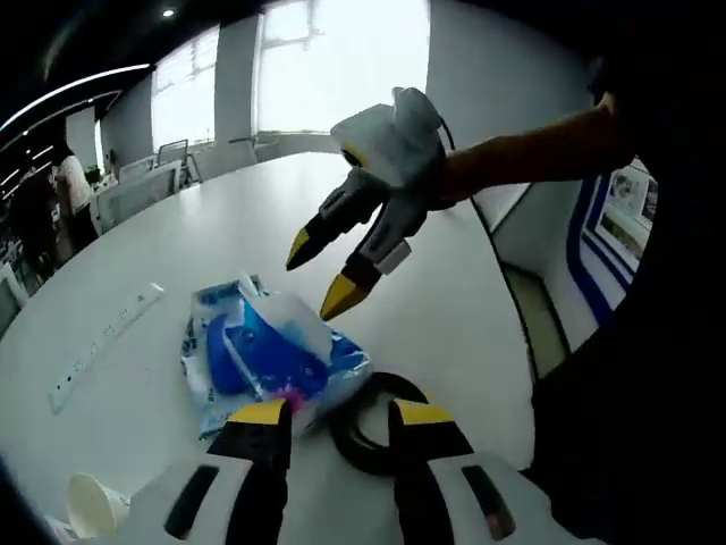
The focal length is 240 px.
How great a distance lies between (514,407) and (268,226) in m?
0.57

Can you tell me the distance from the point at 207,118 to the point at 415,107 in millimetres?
3798

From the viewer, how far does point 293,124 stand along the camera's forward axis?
7.044ft

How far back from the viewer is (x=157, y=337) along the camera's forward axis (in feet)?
0.83

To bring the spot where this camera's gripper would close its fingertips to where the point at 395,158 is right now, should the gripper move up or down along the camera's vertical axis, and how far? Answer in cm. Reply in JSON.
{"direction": "up", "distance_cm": 15.3}

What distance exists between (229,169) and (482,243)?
1.31 meters

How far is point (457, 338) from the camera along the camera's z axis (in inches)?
11.81

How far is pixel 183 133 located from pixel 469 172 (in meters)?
4.34

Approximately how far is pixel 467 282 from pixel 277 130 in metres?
2.79

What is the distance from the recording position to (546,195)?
140.9 centimetres

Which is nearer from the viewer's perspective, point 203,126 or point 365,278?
point 365,278

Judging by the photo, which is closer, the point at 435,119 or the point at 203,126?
the point at 435,119

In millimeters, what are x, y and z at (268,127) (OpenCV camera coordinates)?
(-969, -1903, 2271)

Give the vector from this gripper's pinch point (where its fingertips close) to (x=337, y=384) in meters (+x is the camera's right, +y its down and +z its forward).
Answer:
(-0.008, 0.026, 0.058)

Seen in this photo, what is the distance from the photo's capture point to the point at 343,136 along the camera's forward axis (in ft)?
0.55

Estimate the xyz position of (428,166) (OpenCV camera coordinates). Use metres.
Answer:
(0.064, -0.101, 0.173)

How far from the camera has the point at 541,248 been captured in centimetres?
166.2

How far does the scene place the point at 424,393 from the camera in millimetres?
237

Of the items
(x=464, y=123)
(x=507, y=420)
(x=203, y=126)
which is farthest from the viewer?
(x=203, y=126)

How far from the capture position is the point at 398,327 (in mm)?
310

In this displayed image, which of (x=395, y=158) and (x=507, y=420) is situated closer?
(x=395, y=158)

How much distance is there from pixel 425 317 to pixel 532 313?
1.84 m

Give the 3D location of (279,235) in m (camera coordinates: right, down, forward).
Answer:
(-0.149, -0.112, 0.487)

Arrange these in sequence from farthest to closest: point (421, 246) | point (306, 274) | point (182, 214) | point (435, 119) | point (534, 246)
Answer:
point (534, 246) > point (182, 214) > point (421, 246) > point (306, 274) > point (435, 119)

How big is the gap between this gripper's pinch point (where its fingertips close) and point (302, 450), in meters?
0.12

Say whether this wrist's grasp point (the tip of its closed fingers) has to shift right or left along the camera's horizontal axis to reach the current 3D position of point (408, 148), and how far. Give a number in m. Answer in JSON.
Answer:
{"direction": "right", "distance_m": 0.049}

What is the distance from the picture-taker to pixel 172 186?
30.50 inches
